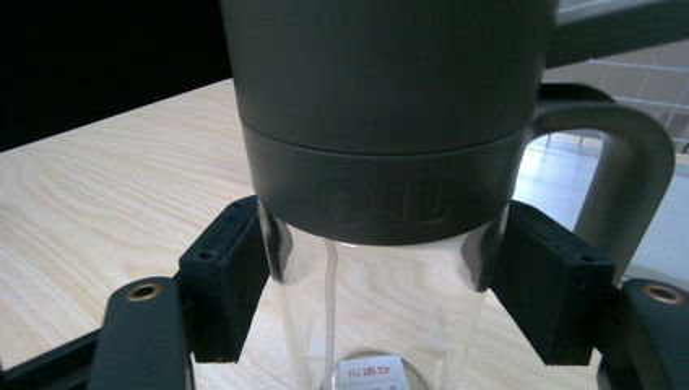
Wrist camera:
[request] What is the direct line distance between the surface at (138,262) and the surface at (200,212)? A rough figure will do.
[reply] 6 cm
[request] Please tell me the depth of the surface at (194,134) as seen from the camera. A rough figure will do.
[reply] 40 cm
[request] i need the depth for the surface at (301,307)
A rough figure will do.
[reply] 7 cm
